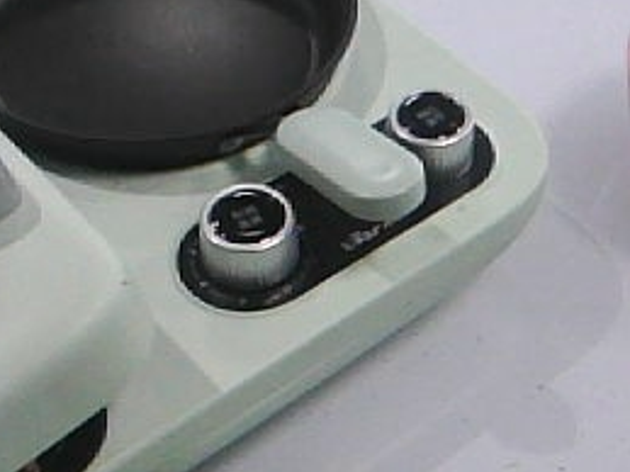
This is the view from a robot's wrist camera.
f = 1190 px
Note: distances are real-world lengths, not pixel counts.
The point at (27, 200) lies at a distance from the point at (59, 439) of about 7.4 centimetres.
The point at (327, 354) lies at a distance from the point at (456, 358) of about 7.2 centimetres.
The point at (448, 71) lies at a distance from the point at (166, 156) of about 12.6 centimetres.
From the lens, the point at (456, 358) is about 47.0 centimetres away.
The distance from the camera to the point at (166, 156) is 45.2 centimetres.
For the point at (59, 439) versus the point at (448, 71), the deeper object is the point at (448, 71).
Of the point at (27, 200) and the point at (15, 37), the more distant from the viewpoint is the point at (15, 37).
From where the picture was taken, the point at (327, 354) is about 41.9 centimetres away.
